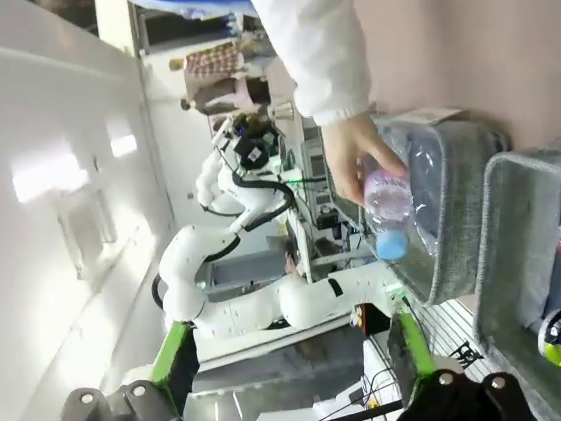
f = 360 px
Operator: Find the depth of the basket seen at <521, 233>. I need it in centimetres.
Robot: approx. 32.4 cm
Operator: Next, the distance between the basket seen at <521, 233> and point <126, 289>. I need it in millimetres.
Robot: approx. 3365 mm
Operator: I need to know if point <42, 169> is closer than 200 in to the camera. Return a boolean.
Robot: true
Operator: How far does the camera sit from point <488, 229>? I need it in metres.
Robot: approx. 0.308 m
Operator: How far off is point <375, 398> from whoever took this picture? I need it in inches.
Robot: approx. 44.2 in
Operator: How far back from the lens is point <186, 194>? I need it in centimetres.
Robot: approx. 543.0 cm
